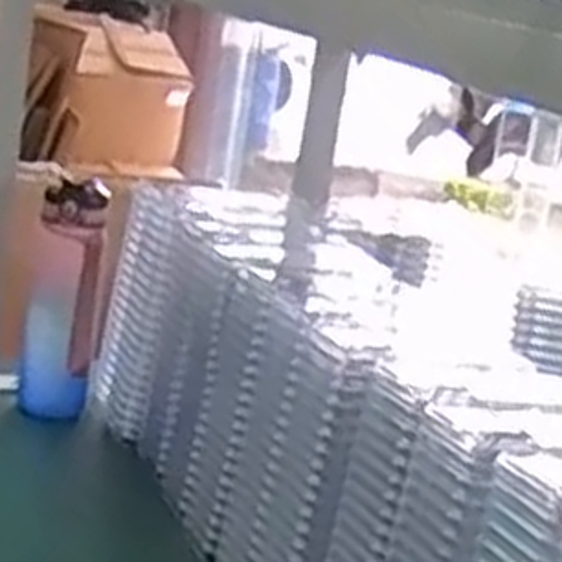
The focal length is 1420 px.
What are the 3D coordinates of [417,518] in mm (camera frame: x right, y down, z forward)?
(79, 138, 833)

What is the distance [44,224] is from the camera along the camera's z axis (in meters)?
1.298

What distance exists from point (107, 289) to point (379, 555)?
1.652 ft

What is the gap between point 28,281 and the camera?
1.360 metres

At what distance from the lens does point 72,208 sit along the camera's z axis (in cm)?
128.8

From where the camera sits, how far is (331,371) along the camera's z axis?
0.958 m

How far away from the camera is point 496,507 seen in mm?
779

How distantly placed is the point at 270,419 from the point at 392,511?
7.86 inches

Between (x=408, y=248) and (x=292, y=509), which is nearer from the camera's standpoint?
(x=292, y=509)

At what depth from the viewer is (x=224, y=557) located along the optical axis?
1054mm

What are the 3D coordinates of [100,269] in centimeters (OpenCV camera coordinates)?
(-16.4, -1.1, 128.6)

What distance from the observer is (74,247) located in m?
1.307

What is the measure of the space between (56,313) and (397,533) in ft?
1.820

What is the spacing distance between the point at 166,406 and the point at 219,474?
6.16 inches

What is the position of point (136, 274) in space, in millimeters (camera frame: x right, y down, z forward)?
(-132, -6, 1295)

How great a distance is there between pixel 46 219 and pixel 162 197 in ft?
0.354

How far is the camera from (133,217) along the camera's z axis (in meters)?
1.298

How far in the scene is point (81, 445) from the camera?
132.0 centimetres

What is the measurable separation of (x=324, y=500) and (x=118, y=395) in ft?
1.377
